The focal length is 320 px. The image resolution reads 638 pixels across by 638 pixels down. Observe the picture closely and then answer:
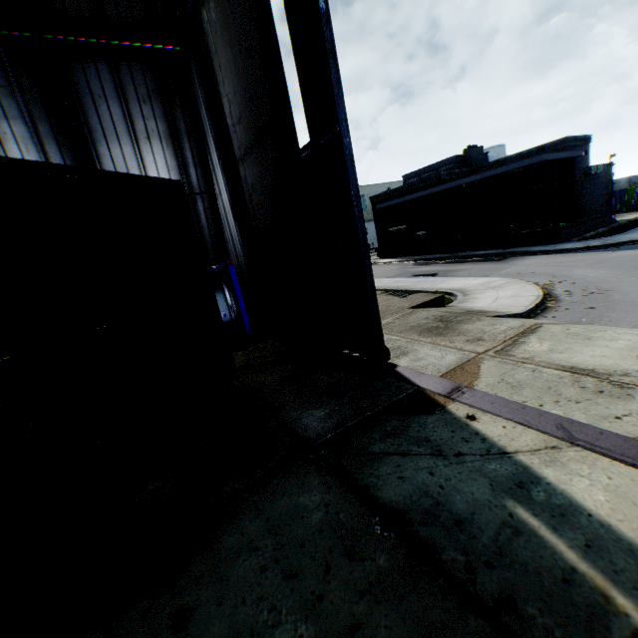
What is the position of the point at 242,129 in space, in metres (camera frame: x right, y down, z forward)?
(-2.28, -5.67, 9.53)

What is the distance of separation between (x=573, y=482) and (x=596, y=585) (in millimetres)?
1136

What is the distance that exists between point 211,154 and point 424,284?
12.4 metres

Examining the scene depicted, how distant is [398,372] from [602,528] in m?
4.07

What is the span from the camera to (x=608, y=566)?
267cm

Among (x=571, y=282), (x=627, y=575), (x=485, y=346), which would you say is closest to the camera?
(x=627, y=575)

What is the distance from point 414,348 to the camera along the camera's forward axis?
8.08 meters

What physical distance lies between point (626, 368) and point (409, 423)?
381 cm

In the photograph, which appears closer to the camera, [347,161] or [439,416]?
[439,416]

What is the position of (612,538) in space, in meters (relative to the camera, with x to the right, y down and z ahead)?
(2.64, 1.98, 2.87)

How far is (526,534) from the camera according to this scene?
3.06 meters

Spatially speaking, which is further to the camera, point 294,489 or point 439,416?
point 439,416

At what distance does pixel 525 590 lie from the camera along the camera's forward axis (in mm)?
2625

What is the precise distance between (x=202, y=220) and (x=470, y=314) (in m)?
11.6

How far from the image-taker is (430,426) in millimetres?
4945

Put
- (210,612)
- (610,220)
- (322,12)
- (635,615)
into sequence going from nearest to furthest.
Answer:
(635,615) → (210,612) → (322,12) → (610,220)

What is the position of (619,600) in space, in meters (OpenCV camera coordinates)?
(2.30, 2.15, 2.44)

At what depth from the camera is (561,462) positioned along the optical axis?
3.79m

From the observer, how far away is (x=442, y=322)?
9.56 m

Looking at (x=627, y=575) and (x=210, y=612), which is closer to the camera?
(x=627, y=575)

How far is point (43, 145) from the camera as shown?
10773 millimetres

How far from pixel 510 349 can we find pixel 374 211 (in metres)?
32.5

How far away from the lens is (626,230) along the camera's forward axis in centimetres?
2236
